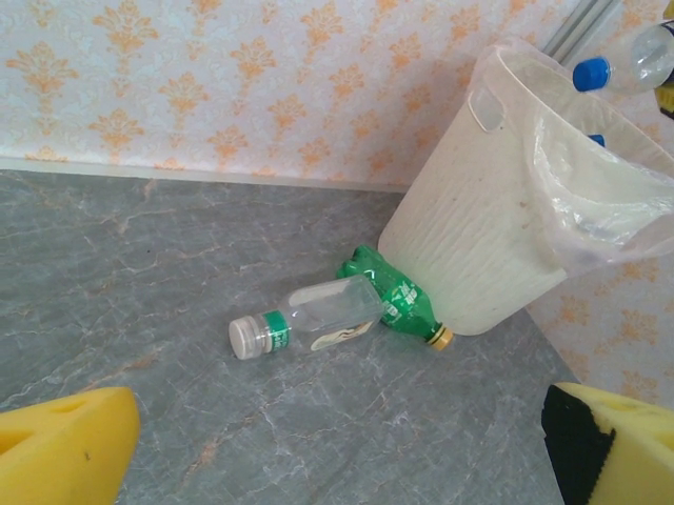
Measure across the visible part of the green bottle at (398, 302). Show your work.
Physical span ≈ 15.7 cm
Edges: (352, 257), (444, 346)
Span in the image = √((444 − 352)² + (346 − 257)²) = 128 px
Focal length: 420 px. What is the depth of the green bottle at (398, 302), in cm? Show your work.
Depth = focal length × physical span / span in the image = 420 × 15.7 / 128 = 51.5 cm
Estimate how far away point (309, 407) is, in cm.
41.1
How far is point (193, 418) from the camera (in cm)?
35.7
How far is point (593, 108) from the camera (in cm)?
56.3
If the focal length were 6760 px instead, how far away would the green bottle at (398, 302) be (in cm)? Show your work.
Depth = focal length × physical span / span in the image = 6760 × 15.7 / 128 = 829.2 cm
